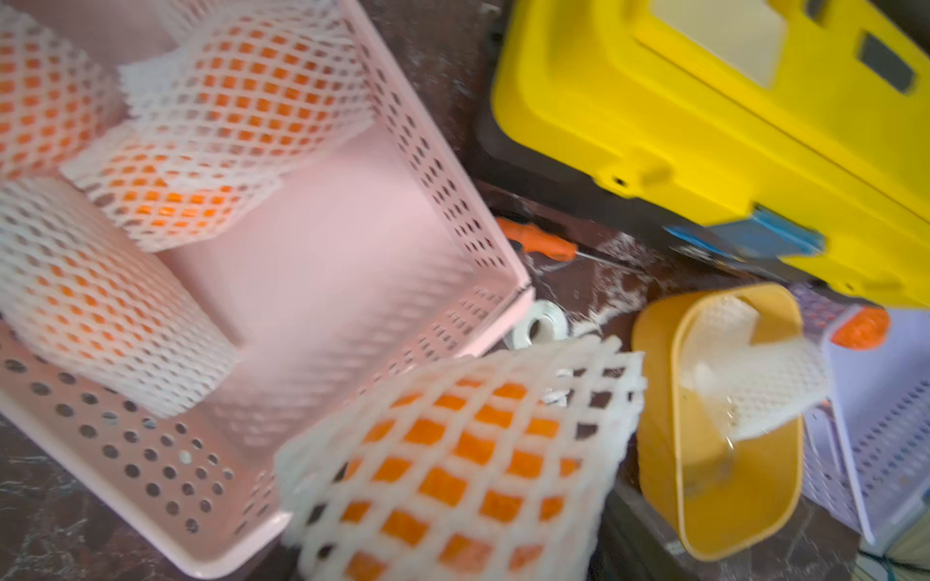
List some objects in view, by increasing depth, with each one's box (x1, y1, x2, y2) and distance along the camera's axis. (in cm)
- yellow toolbox: [491, 0, 930, 306], 14.4 cm
- white foam net: [61, 122, 282, 252], 17.9 cm
- white foam net: [121, 0, 372, 187], 18.0 cm
- pink plastic basket: [0, 0, 533, 579], 26.9 cm
- orange screwdriver: [496, 217, 643, 274], 28.1 cm
- white tape roll: [504, 300, 569, 350], 29.1 cm
- white foam net: [680, 297, 829, 441], 30.1 cm
- yellow plastic container: [632, 284, 803, 561], 37.2 cm

